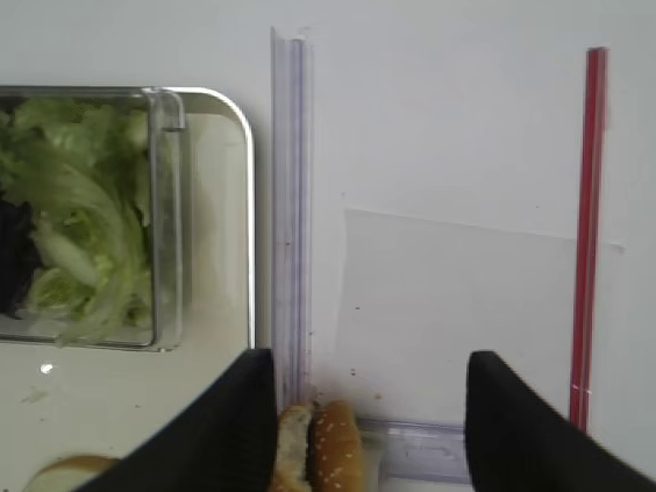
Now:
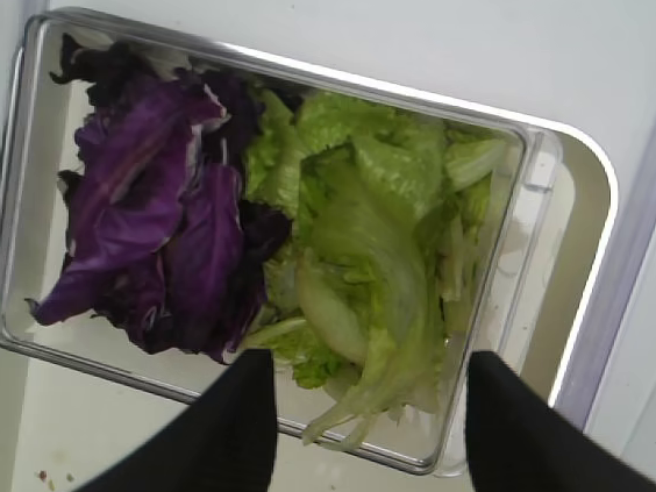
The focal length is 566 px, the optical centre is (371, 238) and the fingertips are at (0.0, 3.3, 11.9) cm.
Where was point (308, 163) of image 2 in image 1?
[4, 143]
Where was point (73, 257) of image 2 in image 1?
out of view
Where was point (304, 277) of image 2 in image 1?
[42, 231]
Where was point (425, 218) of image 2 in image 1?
[96, 165]
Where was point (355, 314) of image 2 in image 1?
[82, 249]
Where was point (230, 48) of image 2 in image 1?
out of view
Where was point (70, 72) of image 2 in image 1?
out of view
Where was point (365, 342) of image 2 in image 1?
[94, 268]
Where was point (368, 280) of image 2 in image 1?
[80, 221]
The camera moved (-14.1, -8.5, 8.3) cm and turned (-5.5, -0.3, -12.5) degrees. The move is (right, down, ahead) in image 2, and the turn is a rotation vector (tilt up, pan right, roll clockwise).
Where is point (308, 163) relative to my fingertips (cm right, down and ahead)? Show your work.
Same point in image 1: (4, 143)
Lens distortion: small
Corrected for the turn = (4, 143) rotated by (5.5, 0.3, 12.5) degrees = (34, 7)
Shift in x = 34 - 308 = -274 px
Pixels from centre = 34 - 371 = -337 px
Depth = (focal length * move right - pixels from centre * move ahead) / shift = (566 * (-14.1) - (-337) * 8.3) / (-274) = (-7980.6 - (-2797.1)) / (-274) = -5183.5 / (-274) = 18.9 cm
Right of the camera = (x - centre x) * depth / focal length = (308 - 371) * 18.9 / 566 = -2.1 cm
Down from the camera = (y - centre y) * depth / focal length = (163 - 238) * 18.9 / 566 = -2.5 cm
From the fingertips = (right, down, depth) - fingertips = (-2.1, -2.5, 18.9) - (0.0, 3.3, 11.9) = (-2.1, -5.8, 7.0) cm
Between the fingers? no
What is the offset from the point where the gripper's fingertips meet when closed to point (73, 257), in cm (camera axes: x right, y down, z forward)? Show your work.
Same point in image 1: out of view, so can't triangulate
Depth by eye: about 24.4 cm
Right of the camera = (x - centre x) * depth / focal length = (73 - 371) * 24.4 / 566 = -12.8 cm
Down from the camera = (y - centre y) * depth / focal length = (257 - 238) * 24.4 / 566 = 0.8 cm
From the fingertips = (right, down, depth) - fingertips = (-12.8, 0.8, 24.4) - (0.0, 3.3, 11.9) = (-12.8, -2.5, 12.5) cm
Between the fingers? no
